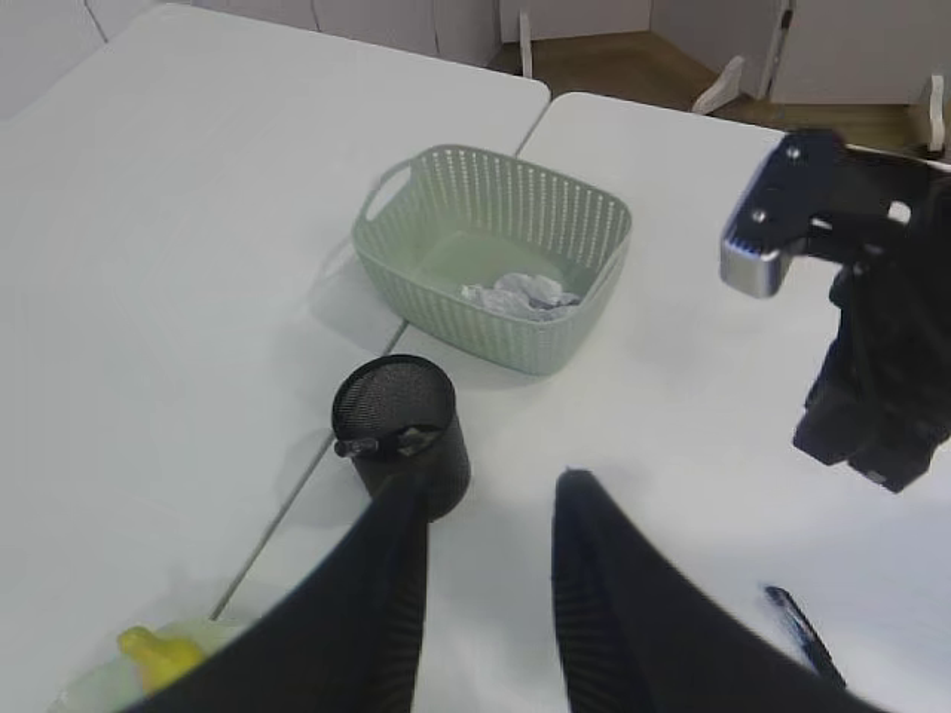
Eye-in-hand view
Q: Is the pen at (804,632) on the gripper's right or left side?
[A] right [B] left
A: [A] right
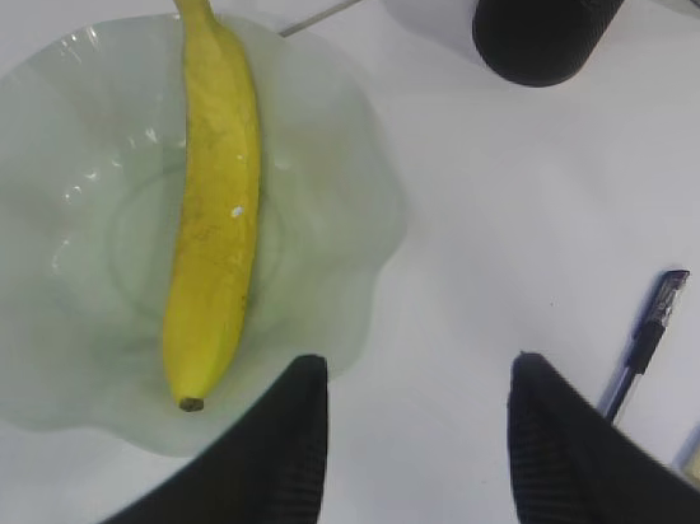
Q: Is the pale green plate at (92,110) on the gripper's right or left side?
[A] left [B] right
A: [A] left
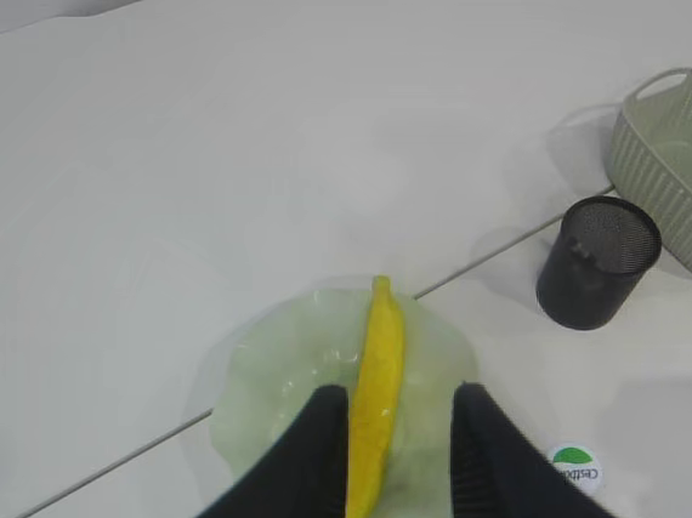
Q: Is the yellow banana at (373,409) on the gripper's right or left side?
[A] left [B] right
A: [A] left
